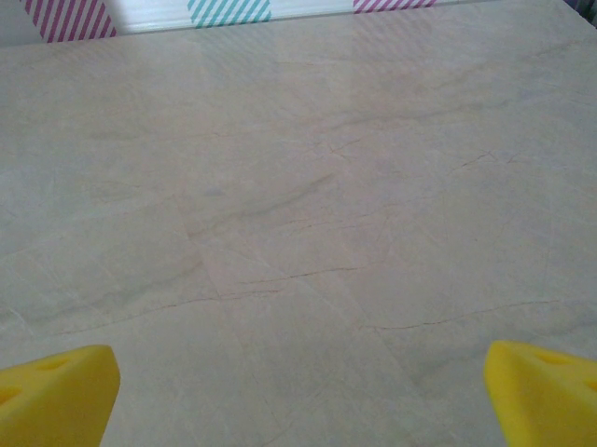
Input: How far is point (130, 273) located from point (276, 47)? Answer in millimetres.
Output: Measured in 3D, the distance from point (130, 273) to point (276, 47) is 260 millimetres.
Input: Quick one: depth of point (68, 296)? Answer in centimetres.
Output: Measured from the camera, point (68, 296) is 19.2 centimetres away.
